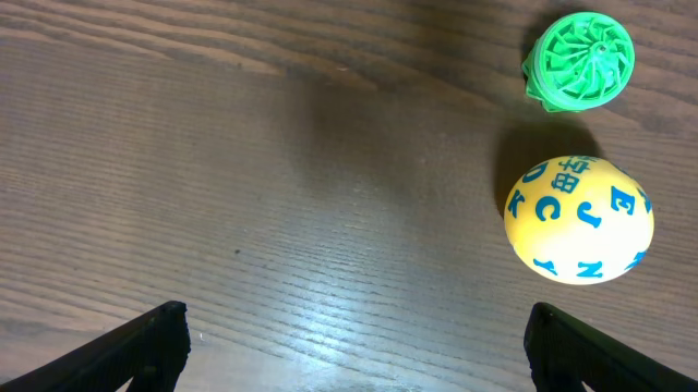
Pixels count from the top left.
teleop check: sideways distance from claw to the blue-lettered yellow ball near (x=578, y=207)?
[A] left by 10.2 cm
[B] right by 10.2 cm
[B] right by 10.2 cm

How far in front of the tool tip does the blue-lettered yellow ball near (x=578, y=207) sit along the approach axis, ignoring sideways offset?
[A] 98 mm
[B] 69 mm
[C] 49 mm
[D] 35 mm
[B] 69 mm

